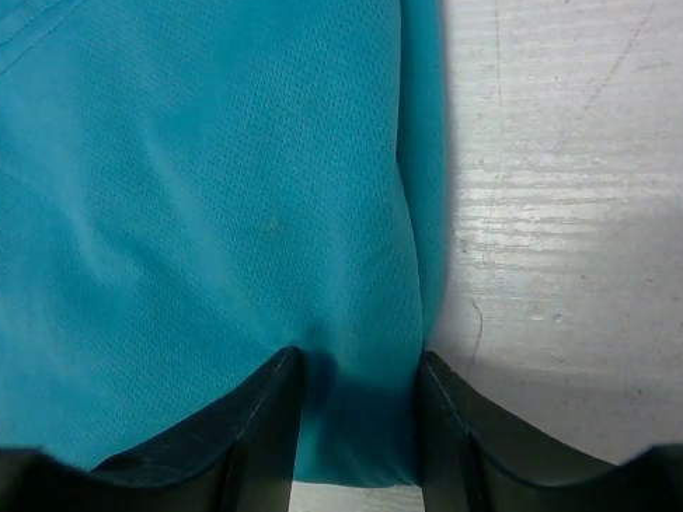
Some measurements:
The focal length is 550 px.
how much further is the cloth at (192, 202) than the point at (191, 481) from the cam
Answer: It's 10.4cm farther away.
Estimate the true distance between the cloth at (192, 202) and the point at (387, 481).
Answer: About 9.6cm apart.
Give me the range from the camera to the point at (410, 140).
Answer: About 14.5cm from the camera.
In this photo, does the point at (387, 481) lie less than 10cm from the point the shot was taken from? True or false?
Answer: false
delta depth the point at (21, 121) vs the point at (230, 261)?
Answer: Roughly 4.0cm farther from the camera.
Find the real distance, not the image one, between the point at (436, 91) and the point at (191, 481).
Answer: About 11.3cm.
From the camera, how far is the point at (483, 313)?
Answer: Approximately 14.0cm.
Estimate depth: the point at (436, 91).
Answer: It's roughly 14.3cm from the lens.
